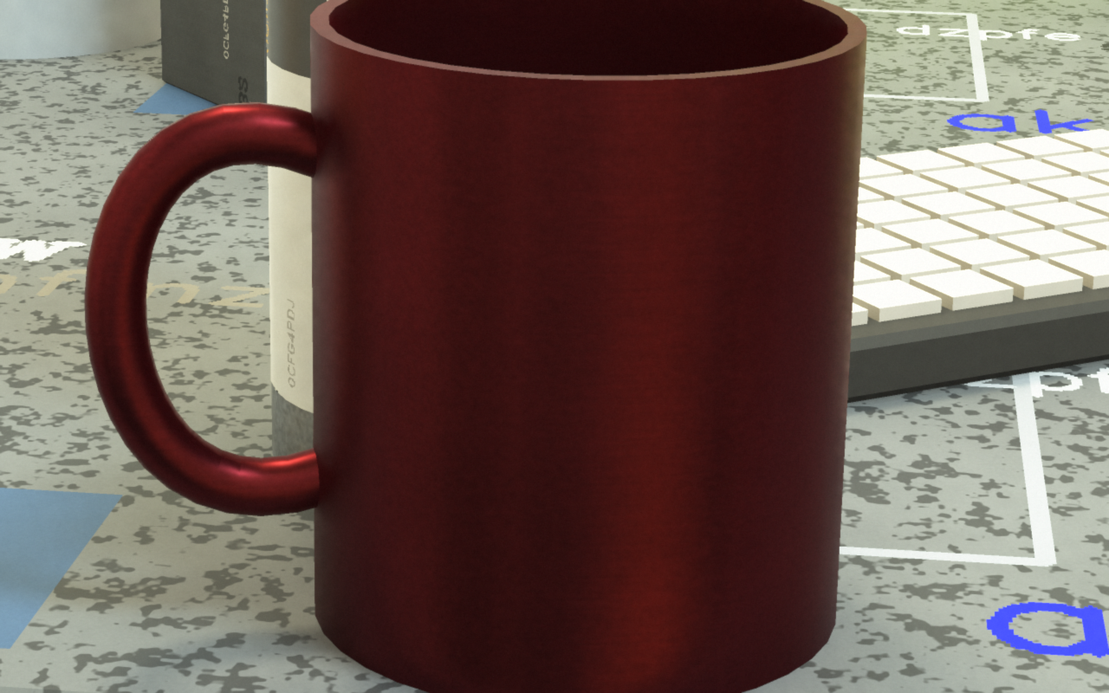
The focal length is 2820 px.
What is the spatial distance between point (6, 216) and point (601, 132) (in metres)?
0.334

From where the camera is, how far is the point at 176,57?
854 mm

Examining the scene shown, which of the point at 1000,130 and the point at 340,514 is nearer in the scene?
the point at 340,514

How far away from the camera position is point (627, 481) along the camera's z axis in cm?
43.0

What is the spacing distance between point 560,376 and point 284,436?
12.7cm

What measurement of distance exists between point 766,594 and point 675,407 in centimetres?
3.9

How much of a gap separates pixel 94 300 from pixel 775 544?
0.115 m

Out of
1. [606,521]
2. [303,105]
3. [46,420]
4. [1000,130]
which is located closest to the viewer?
[606,521]

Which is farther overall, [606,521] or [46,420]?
[46,420]

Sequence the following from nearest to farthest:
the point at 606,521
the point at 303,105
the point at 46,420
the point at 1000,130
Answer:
the point at 606,521 → the point at 303,105 → the point at 46,420 → the point at 1000,130

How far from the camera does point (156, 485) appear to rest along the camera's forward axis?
53.3cm

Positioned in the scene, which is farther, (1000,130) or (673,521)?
(1000,130)

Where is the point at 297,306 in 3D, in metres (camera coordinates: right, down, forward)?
(-0.048, -0.008, 0.526)

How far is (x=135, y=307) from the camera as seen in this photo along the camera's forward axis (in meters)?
0.450

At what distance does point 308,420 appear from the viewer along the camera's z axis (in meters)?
0.531

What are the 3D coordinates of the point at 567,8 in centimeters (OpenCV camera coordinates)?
(0.2, -5.9, 49.4)

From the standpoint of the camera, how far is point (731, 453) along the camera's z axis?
43.5cm

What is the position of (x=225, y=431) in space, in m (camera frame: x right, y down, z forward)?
(-0.066, 0.017, 0.563)

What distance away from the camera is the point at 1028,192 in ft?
2.259

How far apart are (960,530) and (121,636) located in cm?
15.6

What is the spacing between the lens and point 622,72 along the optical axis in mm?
497

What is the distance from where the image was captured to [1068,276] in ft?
2.031

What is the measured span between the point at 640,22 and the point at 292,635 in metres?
0.123
